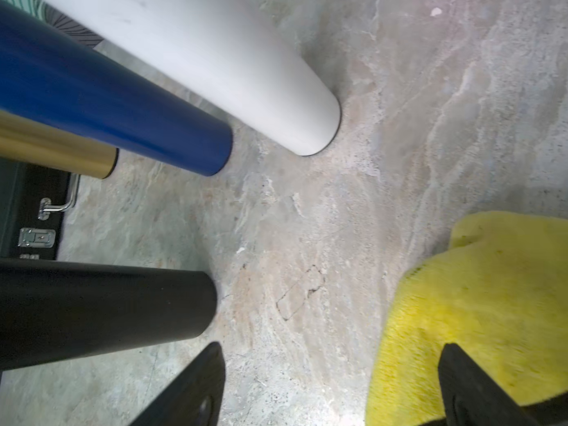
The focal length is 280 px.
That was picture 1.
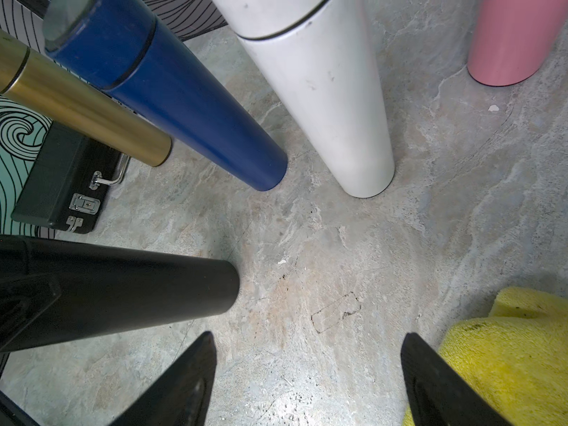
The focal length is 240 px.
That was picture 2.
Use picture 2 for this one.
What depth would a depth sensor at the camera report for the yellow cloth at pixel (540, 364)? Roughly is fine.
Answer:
~13 cm
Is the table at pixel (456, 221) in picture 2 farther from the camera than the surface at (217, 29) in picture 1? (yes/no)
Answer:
yes
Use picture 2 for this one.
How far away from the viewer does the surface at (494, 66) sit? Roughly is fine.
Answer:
~21 cm
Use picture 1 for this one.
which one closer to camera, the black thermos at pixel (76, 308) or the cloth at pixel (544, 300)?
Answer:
the cloth
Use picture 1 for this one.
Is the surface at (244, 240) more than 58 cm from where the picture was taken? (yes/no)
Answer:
no
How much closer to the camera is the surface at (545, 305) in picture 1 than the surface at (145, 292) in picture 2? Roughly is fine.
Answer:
9 cm
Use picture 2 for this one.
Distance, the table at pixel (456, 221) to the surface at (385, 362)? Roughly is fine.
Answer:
~14 cm
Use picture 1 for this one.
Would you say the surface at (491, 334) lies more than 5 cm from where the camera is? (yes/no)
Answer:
yes
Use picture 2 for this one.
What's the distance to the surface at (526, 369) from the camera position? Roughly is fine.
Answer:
~14 cm
